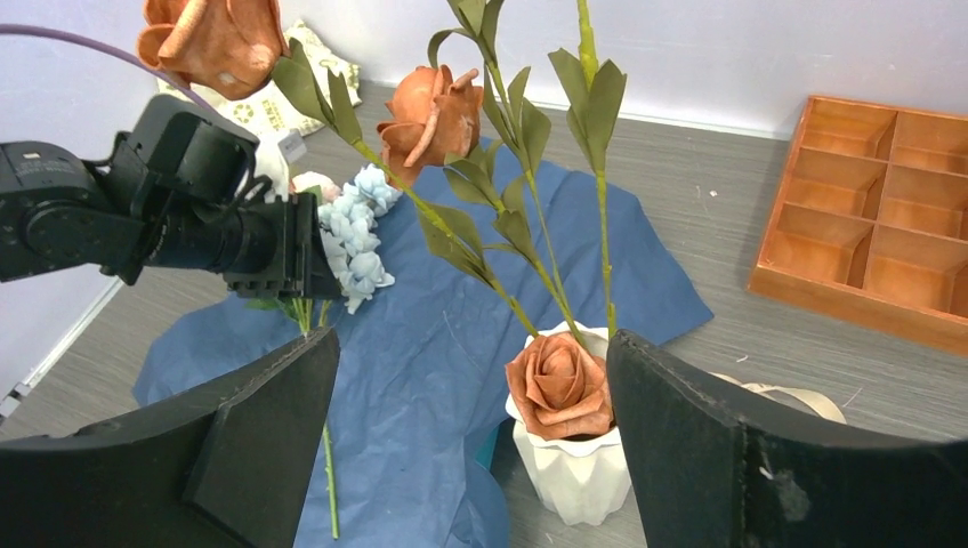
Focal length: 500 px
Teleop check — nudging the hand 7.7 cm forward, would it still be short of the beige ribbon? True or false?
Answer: True
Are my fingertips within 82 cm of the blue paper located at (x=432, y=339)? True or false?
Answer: True
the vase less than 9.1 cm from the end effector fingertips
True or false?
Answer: False
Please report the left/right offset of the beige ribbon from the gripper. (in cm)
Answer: 28.9 cm right
